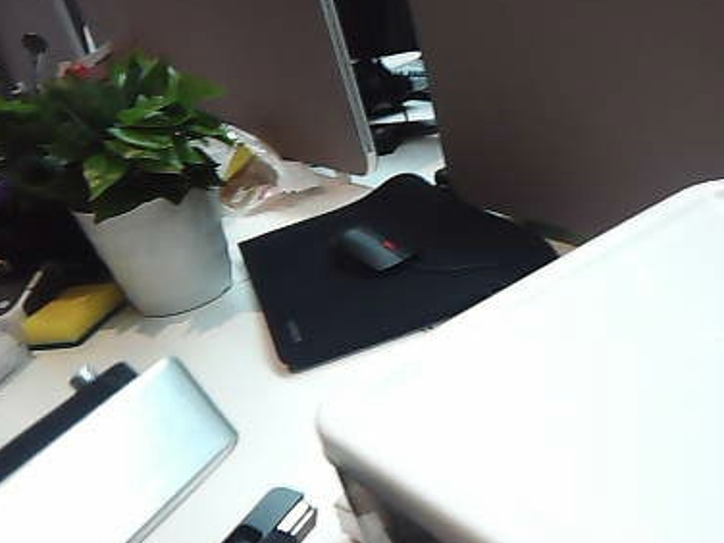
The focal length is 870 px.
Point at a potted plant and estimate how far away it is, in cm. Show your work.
Location: (103, 145)
Edge pixels: (80, 222), (190, 76)
Size in pixels = sqrt((190 - 80)**2 + (222 - 76)**2) = 183 px
Actual size ~ 19.1 cm
Depth = focal length * actual size / size in pixels = 870 * 19.1 / 183 = 90.8 cm
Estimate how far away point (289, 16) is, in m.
1.170
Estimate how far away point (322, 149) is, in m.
1.285
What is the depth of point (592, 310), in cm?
23.0
